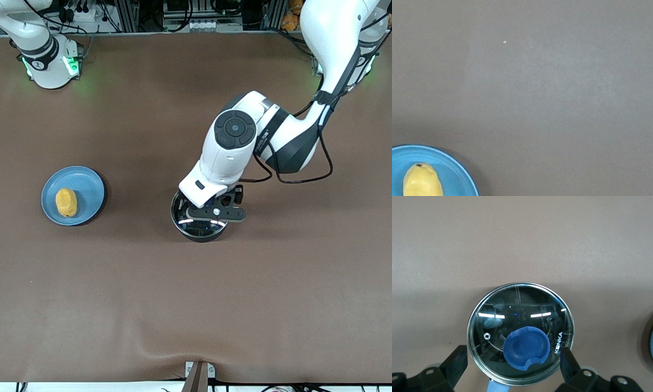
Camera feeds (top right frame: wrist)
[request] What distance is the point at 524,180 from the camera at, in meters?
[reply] around 0.540 meters
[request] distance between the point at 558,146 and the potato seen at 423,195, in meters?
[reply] around 0.209 meters
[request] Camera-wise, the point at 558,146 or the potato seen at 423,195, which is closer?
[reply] the potato seen at 423,195
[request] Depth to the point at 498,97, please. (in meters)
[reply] around 0.538 meters
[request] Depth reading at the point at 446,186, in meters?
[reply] around 0.523 meters
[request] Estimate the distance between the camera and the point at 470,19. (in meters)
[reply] around 0.536 meters
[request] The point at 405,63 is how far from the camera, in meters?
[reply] around 0.529 meters
